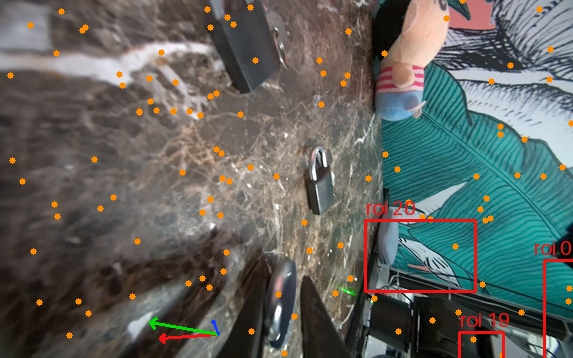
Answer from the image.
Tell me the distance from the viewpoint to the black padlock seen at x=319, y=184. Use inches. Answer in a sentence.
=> In camera coordinates, the black padlock seen at x=319, y=184 has a depth of 6.3 inches.
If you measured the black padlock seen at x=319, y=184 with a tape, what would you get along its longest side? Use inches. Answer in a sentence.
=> The longest measurement of the black padlock seen at x=319, y=184 is around 2.0 inches.
